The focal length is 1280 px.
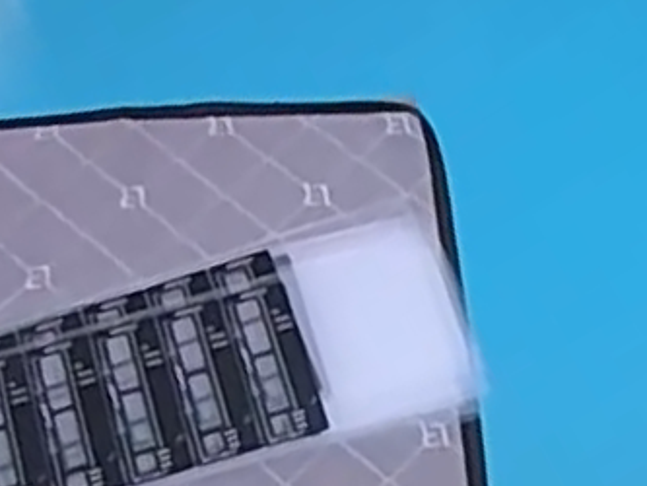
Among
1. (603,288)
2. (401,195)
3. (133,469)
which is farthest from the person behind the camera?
(603,288)

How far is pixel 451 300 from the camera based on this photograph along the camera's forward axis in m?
0.697

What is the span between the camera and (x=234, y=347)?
681 mm

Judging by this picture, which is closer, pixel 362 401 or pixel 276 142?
pixel 362 401

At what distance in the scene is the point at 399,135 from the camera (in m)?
0.749

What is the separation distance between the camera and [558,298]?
2419 millimetres

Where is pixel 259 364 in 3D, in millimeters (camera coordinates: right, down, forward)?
(-34, 65, 677)

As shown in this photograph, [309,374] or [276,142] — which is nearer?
[309,374]

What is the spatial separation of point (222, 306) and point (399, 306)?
9.5 centimetres

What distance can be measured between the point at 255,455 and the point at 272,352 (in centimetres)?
5.8

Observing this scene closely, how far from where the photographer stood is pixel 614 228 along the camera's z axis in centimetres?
233.9

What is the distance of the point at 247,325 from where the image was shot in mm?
686

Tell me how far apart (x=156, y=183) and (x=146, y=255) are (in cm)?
5.2

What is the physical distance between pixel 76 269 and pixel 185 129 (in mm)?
109

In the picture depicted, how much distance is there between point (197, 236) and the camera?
2.316ft

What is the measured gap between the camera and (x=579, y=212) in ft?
7.631

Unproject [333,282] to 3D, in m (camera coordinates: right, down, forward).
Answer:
(0.005, 0.022, 0.696)

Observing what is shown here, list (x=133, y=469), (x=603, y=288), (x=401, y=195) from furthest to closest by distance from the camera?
1. (x=603, y=288)
2. (x=401, y=195)
3. (x=133, y=469)

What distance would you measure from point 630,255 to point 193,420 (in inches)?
71.57

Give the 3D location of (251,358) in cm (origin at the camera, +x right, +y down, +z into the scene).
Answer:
(-3.8, 6.2, 67.9)

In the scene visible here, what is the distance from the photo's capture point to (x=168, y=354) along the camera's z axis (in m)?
0.677

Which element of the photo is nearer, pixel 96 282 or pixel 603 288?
pixel 96 282

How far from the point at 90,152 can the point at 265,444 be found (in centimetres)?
20.4
